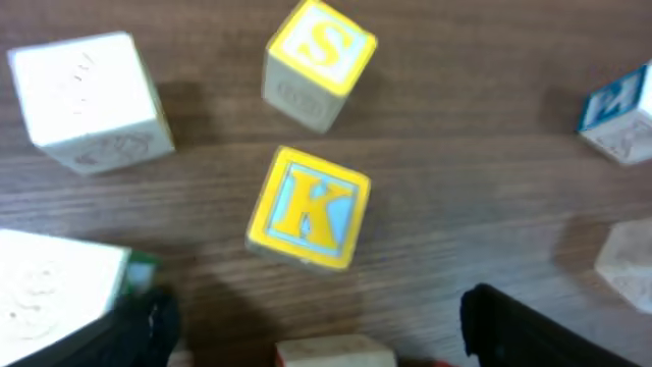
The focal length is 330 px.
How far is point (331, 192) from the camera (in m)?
0.10
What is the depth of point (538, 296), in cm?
14.3
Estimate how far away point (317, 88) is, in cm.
11.3
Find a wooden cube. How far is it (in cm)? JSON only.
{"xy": [320, 47], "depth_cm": 11.5}
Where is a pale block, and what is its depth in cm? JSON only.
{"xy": [94, 116], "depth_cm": 9.3}
